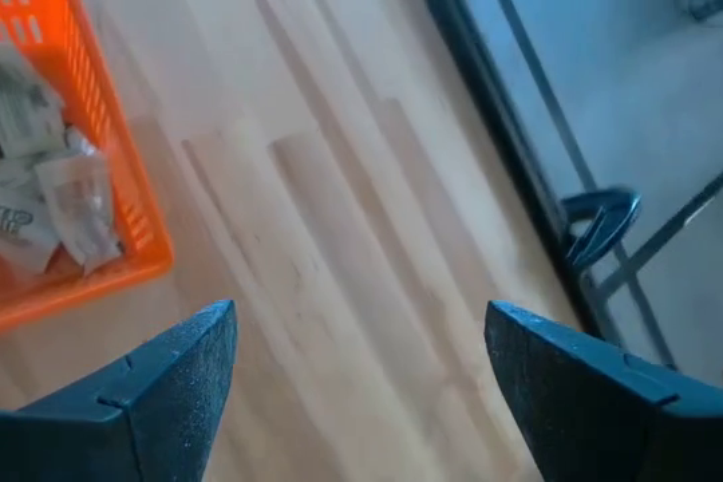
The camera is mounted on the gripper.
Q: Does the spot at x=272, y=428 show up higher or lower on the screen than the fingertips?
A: In the picture, the spot at x=272, y=428 appears lower than the fingertips.
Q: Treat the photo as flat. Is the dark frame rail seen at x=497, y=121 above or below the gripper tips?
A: In the photo, the dark frame rail seen at x=497, y=121 is above the gripper tips.
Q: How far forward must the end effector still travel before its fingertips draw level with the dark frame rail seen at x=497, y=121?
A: For the fingertips to be even with the dark frame rail seen at x=497, y=121, the arm must advance 27.0 centimeters.
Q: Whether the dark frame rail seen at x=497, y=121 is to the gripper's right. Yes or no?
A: yes
